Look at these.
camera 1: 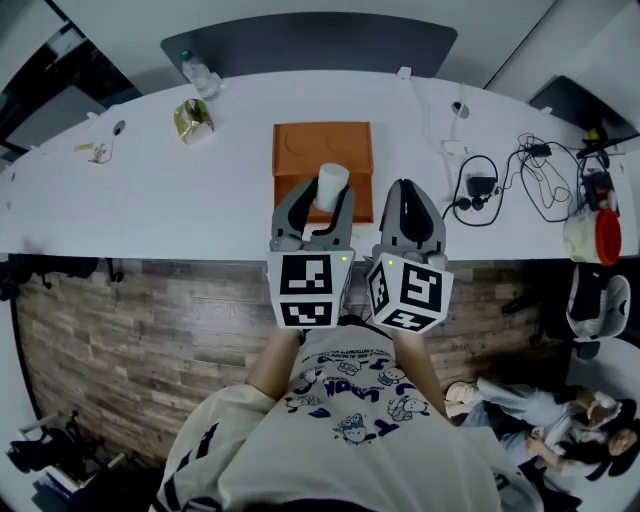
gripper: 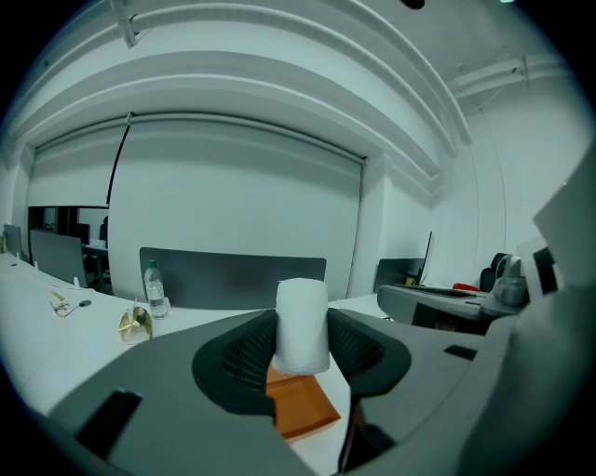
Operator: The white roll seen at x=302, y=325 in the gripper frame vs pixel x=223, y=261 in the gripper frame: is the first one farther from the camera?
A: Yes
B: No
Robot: B
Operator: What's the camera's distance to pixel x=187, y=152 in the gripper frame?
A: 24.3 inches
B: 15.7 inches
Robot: A
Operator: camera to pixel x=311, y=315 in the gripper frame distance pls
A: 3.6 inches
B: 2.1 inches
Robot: A
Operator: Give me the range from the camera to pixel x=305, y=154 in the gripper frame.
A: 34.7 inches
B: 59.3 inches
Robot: A
